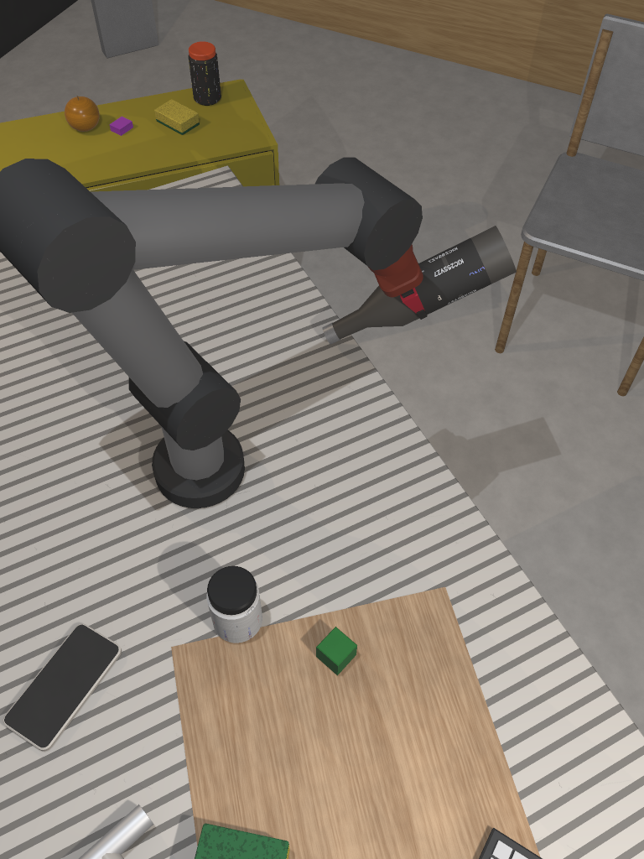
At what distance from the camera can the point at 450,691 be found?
97.2cm

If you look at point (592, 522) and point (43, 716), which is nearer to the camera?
point (43, 716)

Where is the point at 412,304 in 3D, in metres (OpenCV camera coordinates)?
(0.129, -0.177, 1.154)

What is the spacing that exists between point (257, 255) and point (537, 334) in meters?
1.822

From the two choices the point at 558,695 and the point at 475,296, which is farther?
the point at 475,296

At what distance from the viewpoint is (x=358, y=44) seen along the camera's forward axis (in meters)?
3.536

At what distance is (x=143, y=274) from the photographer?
4.555 ft

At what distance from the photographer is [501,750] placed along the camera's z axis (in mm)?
933

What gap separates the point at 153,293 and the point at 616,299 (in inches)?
70.31

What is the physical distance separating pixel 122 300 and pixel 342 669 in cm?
50.9

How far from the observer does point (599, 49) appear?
2.072 meters

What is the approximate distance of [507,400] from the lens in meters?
2.385

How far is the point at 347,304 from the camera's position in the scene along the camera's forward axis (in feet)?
8.568

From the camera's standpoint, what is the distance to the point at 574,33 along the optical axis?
315.3 cm

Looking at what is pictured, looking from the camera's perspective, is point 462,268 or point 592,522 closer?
point 462,268

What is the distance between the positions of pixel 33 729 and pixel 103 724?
7.9 cm

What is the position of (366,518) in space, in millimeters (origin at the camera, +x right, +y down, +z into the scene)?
(60, 122, 1111)
